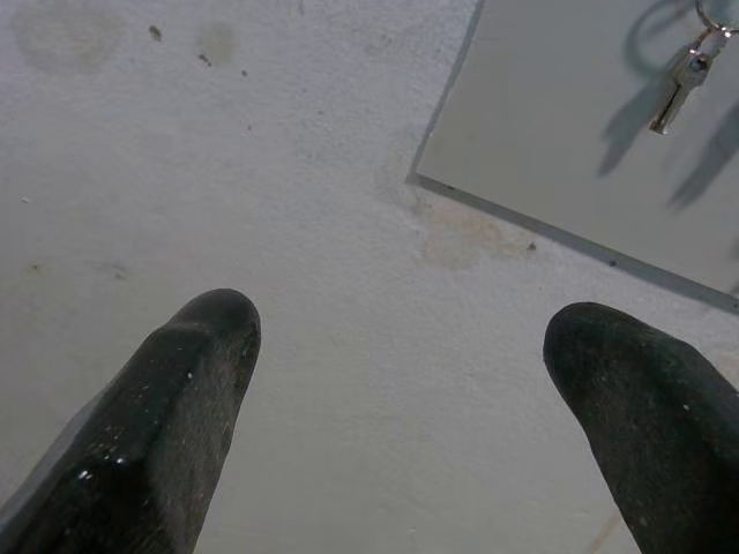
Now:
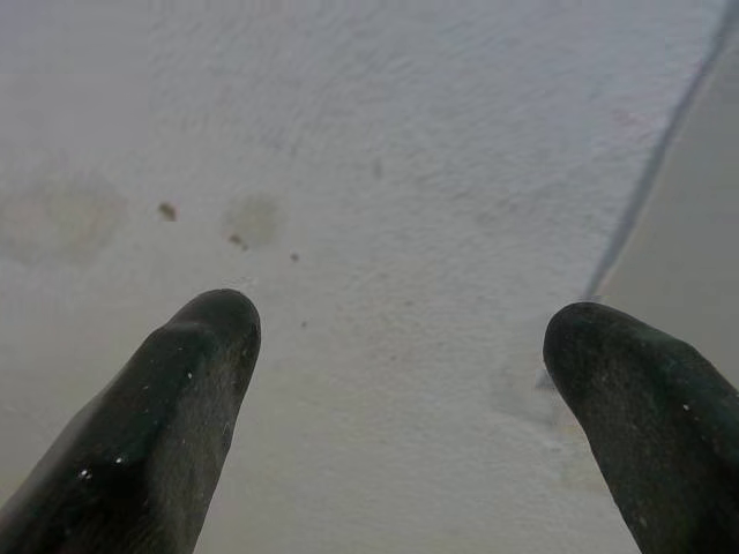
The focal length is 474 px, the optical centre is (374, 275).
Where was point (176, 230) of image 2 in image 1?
[161, 49]
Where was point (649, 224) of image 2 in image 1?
[475, 58]
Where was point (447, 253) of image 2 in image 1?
[347, 74]
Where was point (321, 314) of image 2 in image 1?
[261, 121]
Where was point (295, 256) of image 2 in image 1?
[245, 72]
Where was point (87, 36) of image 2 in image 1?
out of view
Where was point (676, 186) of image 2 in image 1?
[490, 31]
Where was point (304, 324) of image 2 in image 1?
[249, 129]
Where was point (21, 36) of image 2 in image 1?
out of view
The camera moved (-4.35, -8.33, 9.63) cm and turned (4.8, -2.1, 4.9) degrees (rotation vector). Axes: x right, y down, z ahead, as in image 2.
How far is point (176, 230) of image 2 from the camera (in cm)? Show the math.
Same point in image 1: (161, 49)
Lens distortion: small
Corrected for the turn = (161, 49) rotated by (-4.8, 2.1, -4.9) degrees = (172, 116)
Disparity in y = 116 − 230 = -114 px
Pixels from centre = 116 − 275 = -159 px
Depth = (focal length × move down − pixels from centre × move ahead) ÷ disparity = (474 × (-8.33) − (-159) × 9.63) ÷ (-114) = (-3948.42 − (-1531.17)) ÷ (-114) = -2417.25 ÷ (-114) = 21.2 cm
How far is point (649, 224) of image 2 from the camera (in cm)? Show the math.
Same point in image 1: (475, 58)
Lens distortion: small
Corrected for the turn = (475, 58) rotated by (-4.8, 2.1, -4.9) degrees = (473, 95)
Disparity in x = 473 − 649 = -176 px
Pixels from centre = 473 − 374 = 99 px
Depth = (focal length × move right − pixels from centre × move ahead) ÷ disparity = (474 × (-4.35) − 99 × 9.63) ÷ (-176) = (-2061.9 − 953.37) ÷ (-176) = -3015.27 ÷ (-176) = 17.1 cm
